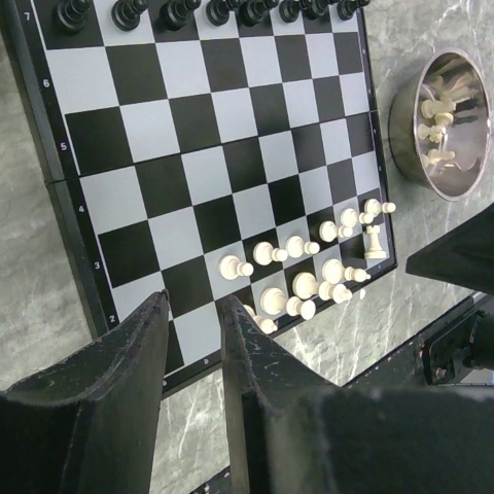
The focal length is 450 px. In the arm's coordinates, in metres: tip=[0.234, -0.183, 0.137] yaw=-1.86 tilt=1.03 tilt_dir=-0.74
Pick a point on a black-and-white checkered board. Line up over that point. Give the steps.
Black-and-white checkered board: at (208, 131)
Going straight down, the gripper lands at: (78, 279)
Offset right in the picture ~ 0.077 m
Offset up in the picture ~ 0.091 m
Picture right, in the arm's axes = (cos(yaw), sin(yaw)) = (cos(-1.86), sin(-1.86)) = (-0.285, -0.958)
Picture up, in the arm's axes = (-sin(yaw), cos(yaw)) = (0.958, -0.285)
Move = offset right * picture right + offset up * picture up = 0.077 * (-0.285, -0.958) + 0.091 * (0.958, -0.285) = (0.065, -0.100) m
Goal = tip + move = (0.234, -0.183) + (0.065, -0.100) = (0.299, -0.283) m
Distance to move = sqrt(0.065**2 + (-0.100)**2) = 0.119 m
Already lined up (within 0.02 m)? 0.119 >= 0.02, so no
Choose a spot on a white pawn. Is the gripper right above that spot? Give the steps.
White pawn: at (236, 268)
Going straight down, the gripper lands at: (78, 279)
Offset right in the picture ~ 0.099 m
Offset up in the picture ~ 0.004 m
Picture right, in the arm's axes = (cos(yaw), sin(yaw)) = (cos(-1.86), sin(-1.86)) = (-0.285, -0.958)
Picture up, in the arm's axes = (-sin(yaw), cos(yaw)) = (0.958, -0.285)
Move = offset right * picture right + offset up * picture up = 0.099 * (-0.285, -0.958) + 0.004 * (0.958, -0.285) = (-0.024, -0.096) m
Goal = tip + move = (0.234, -0.183) + (-0.024, -0.096) = (0.210, -0.279) m
Distance to move = sqrt((-0.024)**2 + (-0.096)**2) = 0.099 m
Lined up (within 0.02 m)? 0.099 >= 0.02, so no
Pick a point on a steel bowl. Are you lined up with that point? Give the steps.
Steel bowl: at (448, 81)
Going straight down, the gripper lands at: (78, 279)
Offset right in the picture ~ 0.359 m
Offset up in the picture ~ 0.185 m
Picture right, in the arm's axes = (cos(yaw), sin(yaw)) = (cos(-1.86), sin(-1.86)) = (-0.285, -0.958)
Picture up, in the arm's axes = (-sin(yaw), cos(yaw)) = (0.958, -0.285)
Move = offset right * picture right + offset up * picture up = 0.359 * (-0.285, -0.958) + 0.185 * (0.958, -0.285) = (0.075, -0.397) m
Goal = tip + move = (0.234, -0.183) + (0.075, -0.397) = (0.309, -0.580) m
Distance to move = sqrt(0.075**2 + (-0.397)**2) = 0.404 m
Lined up (within 0.02 m)? 0.404 >= 0.02, so no
